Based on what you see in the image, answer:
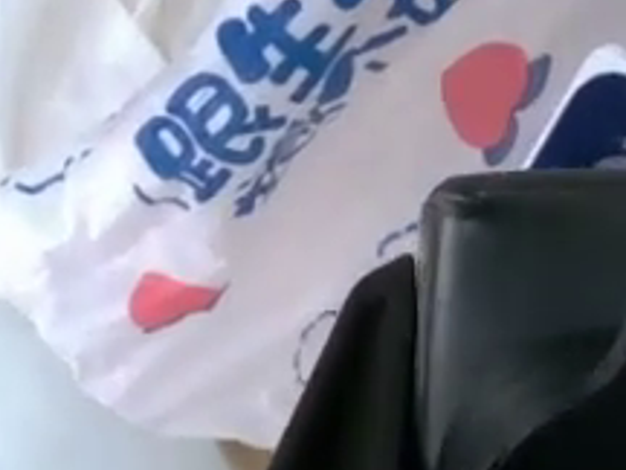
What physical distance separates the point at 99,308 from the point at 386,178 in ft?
0.29

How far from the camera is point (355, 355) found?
4.01 inches

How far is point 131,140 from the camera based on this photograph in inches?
8.85

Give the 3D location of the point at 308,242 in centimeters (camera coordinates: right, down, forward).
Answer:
(0.0, 0.2, 24.7)

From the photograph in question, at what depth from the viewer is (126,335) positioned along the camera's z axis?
0.28 m

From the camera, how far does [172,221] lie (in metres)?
0.23

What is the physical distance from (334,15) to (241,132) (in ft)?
0.11

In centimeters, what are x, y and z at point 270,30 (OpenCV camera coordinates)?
(-0.7, -4.0, 19.4)

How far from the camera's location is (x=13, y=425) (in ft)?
6.74

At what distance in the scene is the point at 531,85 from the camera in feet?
0.76

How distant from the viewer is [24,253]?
10.52 inches

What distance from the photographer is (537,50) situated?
0.729ft

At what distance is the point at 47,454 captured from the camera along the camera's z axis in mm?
1933

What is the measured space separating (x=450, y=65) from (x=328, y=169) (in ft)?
0.12

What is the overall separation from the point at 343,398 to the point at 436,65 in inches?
5.23

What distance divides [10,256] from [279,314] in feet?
0.24

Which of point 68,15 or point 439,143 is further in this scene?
point 68,15

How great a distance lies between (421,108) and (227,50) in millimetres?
49

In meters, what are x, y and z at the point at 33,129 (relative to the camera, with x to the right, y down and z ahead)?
(-0.095, -0.036, 0.356)

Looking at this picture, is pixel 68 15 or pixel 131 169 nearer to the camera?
pixel 131 169
